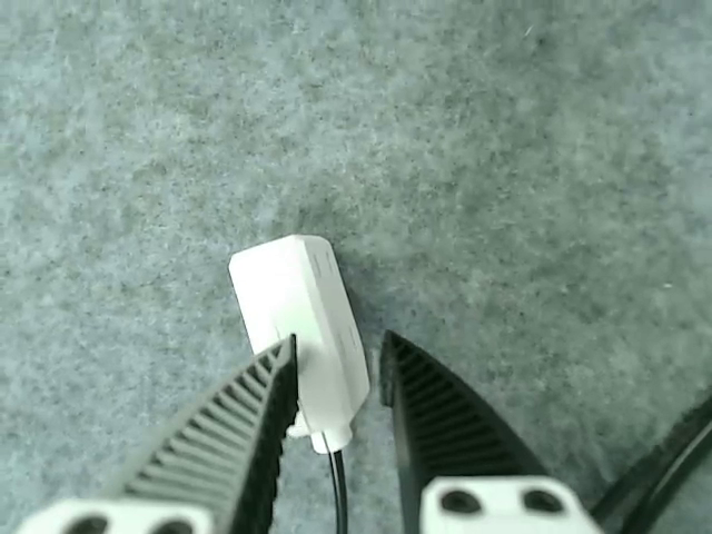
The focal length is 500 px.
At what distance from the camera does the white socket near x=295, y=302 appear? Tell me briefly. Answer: It's roughly 0.131 metres from the lens.
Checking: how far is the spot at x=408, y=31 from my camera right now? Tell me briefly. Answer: Approximately 0.152 metres.
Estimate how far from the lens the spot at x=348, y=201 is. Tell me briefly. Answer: 0.151 metres.
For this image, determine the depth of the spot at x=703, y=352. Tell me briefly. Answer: It's roughly 0.145 metres from the lens.
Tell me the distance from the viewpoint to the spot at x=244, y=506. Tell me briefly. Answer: 0.075 metres.
